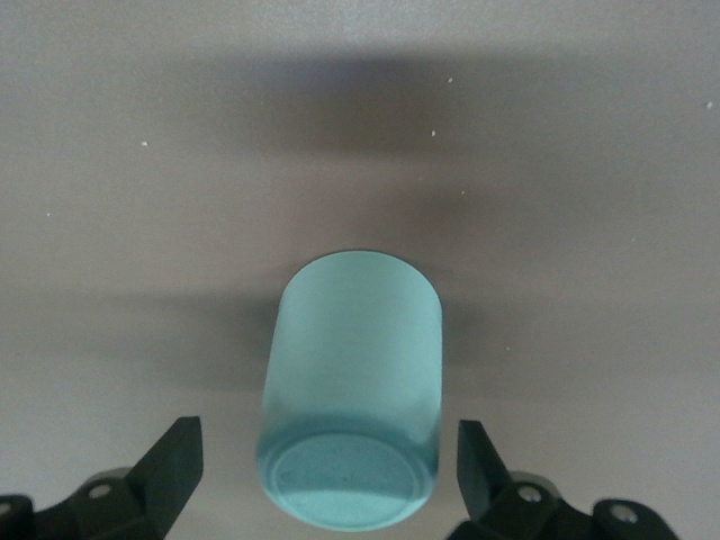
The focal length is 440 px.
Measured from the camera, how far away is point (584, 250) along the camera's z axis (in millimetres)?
176

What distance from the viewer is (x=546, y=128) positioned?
15.5 centimetres

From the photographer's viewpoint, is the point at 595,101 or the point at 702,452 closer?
the point at 595,101

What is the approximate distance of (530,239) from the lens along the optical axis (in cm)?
17.6

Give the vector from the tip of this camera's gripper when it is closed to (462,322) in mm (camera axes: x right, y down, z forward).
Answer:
(56, -37, 33)

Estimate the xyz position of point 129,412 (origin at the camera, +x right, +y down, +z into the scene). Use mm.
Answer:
(-129, 78, 239)

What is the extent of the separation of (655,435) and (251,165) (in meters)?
0.24

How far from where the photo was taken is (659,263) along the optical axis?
0.18 meters

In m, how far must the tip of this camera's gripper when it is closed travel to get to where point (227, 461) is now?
0.12

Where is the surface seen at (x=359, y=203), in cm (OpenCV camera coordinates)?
(-0.1, -2.7, 17.3)

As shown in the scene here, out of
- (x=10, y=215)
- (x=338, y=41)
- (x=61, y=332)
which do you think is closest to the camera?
(x=338, y=41)

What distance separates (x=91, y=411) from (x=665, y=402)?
0.988 feet

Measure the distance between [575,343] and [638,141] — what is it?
9.1 centimetres

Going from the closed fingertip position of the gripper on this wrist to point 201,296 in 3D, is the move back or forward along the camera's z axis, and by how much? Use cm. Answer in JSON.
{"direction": "forward", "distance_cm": 3.5}

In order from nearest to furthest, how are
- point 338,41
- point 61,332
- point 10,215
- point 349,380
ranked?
point 349,380 < point 338,41 < point 10,215 < point 61,332

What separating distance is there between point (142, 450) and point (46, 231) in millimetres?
140

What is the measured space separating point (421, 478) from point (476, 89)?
0.13m

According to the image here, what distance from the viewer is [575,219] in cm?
17.1

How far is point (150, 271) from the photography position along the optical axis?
19.4 centimetres

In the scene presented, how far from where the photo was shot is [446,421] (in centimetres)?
22.7

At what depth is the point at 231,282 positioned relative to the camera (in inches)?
7.66

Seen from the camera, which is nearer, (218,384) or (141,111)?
(141,111)

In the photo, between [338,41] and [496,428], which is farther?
[496,428]

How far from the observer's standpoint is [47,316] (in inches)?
8.28

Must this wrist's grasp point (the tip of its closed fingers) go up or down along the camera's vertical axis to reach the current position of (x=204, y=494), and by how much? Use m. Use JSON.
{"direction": "down", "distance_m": 0.080}

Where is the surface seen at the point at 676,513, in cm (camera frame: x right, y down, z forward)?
(18.2, 14.0, 25.0)

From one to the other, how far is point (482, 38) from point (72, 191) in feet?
0.56
